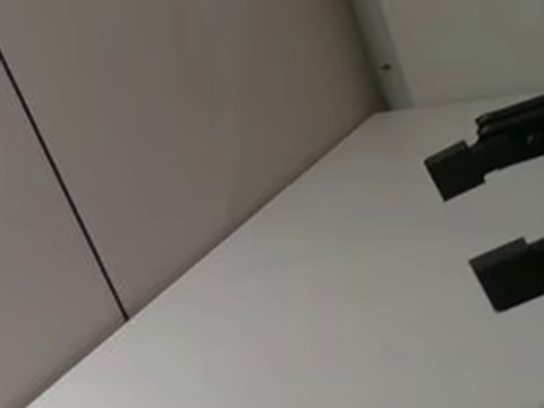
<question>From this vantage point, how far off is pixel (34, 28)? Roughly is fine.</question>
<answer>Roughly 58 centimetres.</answer>
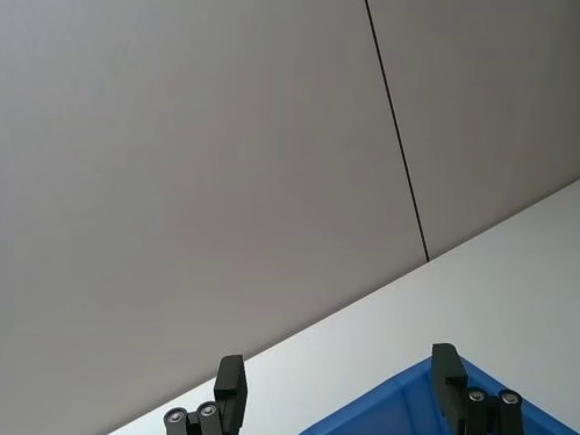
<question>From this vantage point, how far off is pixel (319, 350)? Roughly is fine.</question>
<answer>Roughly 53 centimetres.</answer>
